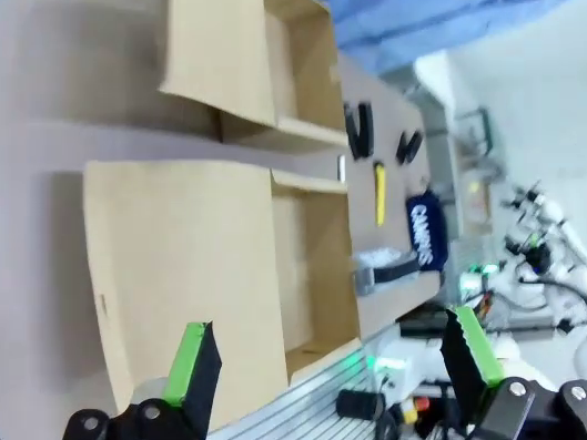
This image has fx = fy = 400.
Along the camera's viewing axis, the point at (70, 407) is 0.298 m out.
The point at (433, 232) appears at a camera distance of 1.026 m.
From where the picture was taken, the point at (208, 144) is about 0.477 m away.
Along the camera's viewing axis, the point at (272, 396) is 0.394 m out.
The point at (414, 238) appears at a camera distance of 1.013 m.
Looking at the point at (89, 159) and the point at (469, 345), the one further back is the point at (89, 159).
The real-world distance between the point at (89, 159) and the point at (414, 238) is approximately 0.845 m.
